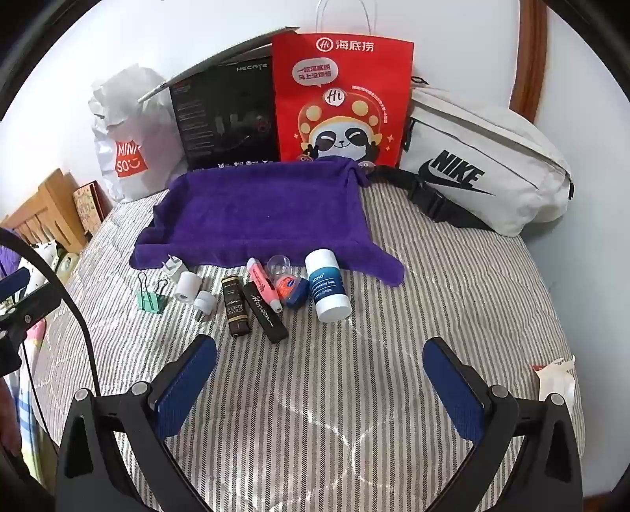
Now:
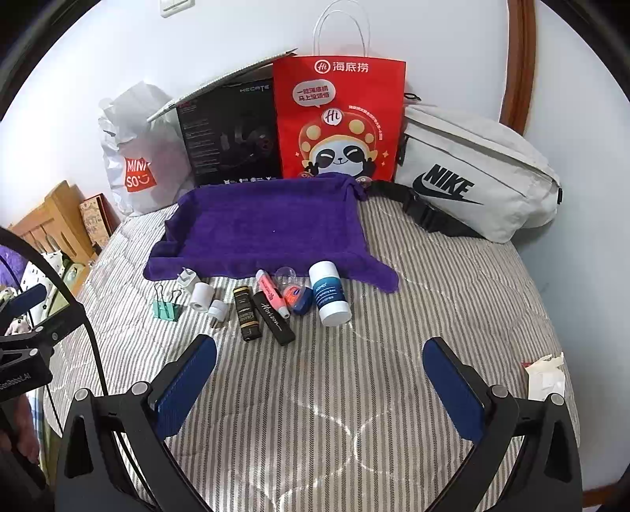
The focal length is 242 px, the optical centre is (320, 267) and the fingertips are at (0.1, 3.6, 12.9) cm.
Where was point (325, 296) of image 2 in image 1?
[322, 288]
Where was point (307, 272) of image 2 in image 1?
[303, 261]
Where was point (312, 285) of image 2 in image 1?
[309, 276]
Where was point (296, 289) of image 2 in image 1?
[290, 280]
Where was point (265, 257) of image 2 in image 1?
[258, 245]
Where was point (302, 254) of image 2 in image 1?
[299, 242]
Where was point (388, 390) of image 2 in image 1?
[391, 395]
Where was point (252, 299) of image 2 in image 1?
[242, 290]
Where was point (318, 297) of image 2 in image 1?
[314, 290]
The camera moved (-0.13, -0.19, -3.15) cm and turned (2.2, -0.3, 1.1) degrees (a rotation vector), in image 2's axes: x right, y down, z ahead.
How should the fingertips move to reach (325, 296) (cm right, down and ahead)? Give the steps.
In image 1: (322, 288)
Lens distortion: small
Without the rotation = (322, 288) rotated by (-2.2, 0.3, -1.1) degrees = (324, 297)
Disparity in x = 324 - 325 = -1 px, too small to triangulate
Depth by eye ~ 27.2 cm
Right of the camera = (x - centre x) * depth / focal length = (325 - 320) * 27.2 / 242 = 0.6 cm
Down from the camera = (y - centre y) * depth / focal length = (296 - 267) * 27.2 / 242 = 3.3 cm
Offset = (right, down, depth) - fingertips = (0.6, 3.3, 27.2) - (0.1, 3.6, 12.9) = (0.5, -0.3, 14.3) cm
Would closing now pinch that exact spot? no
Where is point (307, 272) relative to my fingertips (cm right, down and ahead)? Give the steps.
In image 1: (303, 261)
Lens distortion: small
Without the rotation = (303, 261) rotated by (-2.2, 0.3, -1.1) degrees = (304, 271)
Disparity in x = 304 - 307 = -3 px, too small to triangulate
Depth by eye ~ 32.5 cm
Right of the camera = (x - centre x) * depth / focal length = (307 - 320) * 32.5 / 242 = -1.7 cm
Down from the camera = (y - centre y) * depth / focal length = (272 - 267) * 32.5 / 242 = 0.7 cm
Offset = (right, down, depth) - fingertips = (-1.7, 0.7, 32.5) - (0.1, 3.6, 12.9) = (-1.8, -2.9, 19.6) cm
Would closing now pinch that exact spot? no
